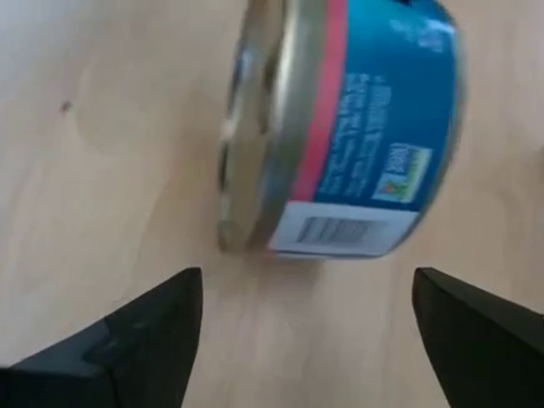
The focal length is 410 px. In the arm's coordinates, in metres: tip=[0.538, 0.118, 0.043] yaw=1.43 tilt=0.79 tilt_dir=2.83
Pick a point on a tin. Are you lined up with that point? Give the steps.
Tin: pixel (349, 51)
Spot straight below the gripper: (279, 321)
Error right in the picture ≈ -0.003 m
Error up in the picture ≈ 0.036 m
Picture right, in the arm's axes = (cos(yaw), sin(yaw)) = (cos(1.43), sin(1.43)) = (0.140, 0.990)
Picture up, in the arm's axes = (-sin(yaw), cos(yaw)) = (-0.990, 0.140)
Move = error right × picture right + error up × picture up = -0.003 × (0.140, 0.990) + 0.036 × (-0.990, 0.140) = (-0.036, 0.002) m
Goal = tip + move = (0.538, 0.118) + (-0.036, 0.002) = (0.502, 0.120) m
Distance to move = √((-0.036)² + 0.002²) = 0.036 m
Lined up (within 0.02 m)? 0.036 ≥ 0.02, so no
